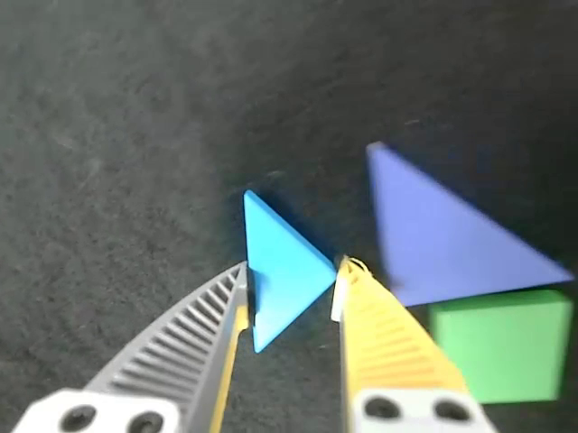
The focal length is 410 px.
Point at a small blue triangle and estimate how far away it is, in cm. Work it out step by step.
Position in the image: (281, 262)
Edges: (248, 271), (333, 264)
Apparent span = √((333 - 248)² + (271 - 264)²) = 85 px
Real span ≈ 2.5 cm
Distance from the camera = focal length · real span / apparent span = 410 · 2.5 / 85 = 12.1 cm
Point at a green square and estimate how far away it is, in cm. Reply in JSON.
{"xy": [501, 346], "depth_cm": 12.4}
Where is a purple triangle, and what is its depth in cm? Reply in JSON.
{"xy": [433, 238], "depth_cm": 11.6}
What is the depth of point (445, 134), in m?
0.11
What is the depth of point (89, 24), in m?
0.11
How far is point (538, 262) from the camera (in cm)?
11.6
